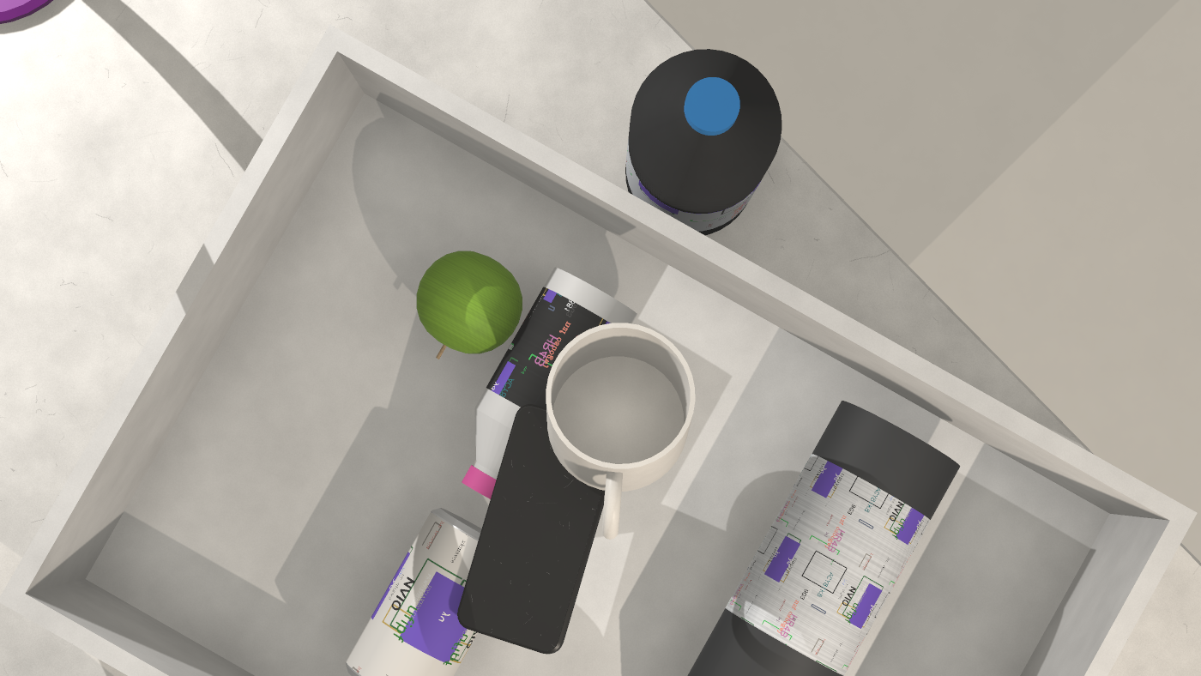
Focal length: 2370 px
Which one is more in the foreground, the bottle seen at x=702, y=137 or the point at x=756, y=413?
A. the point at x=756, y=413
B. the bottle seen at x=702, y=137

B

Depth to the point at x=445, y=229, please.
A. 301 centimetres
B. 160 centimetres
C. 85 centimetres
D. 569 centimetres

B

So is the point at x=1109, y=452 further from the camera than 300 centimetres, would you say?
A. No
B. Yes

A

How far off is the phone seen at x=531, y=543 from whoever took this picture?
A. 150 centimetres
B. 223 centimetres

A

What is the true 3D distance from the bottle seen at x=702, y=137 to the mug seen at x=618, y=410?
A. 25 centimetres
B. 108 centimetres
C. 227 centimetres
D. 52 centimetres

A

